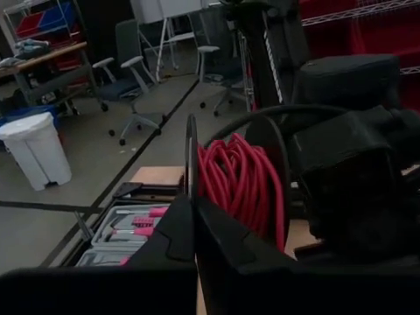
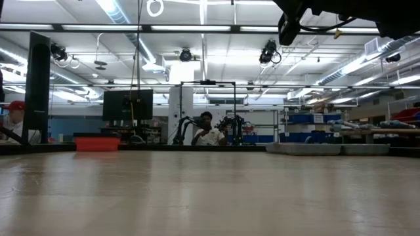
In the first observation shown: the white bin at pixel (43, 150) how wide 40cm
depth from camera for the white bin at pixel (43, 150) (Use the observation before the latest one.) 242cm
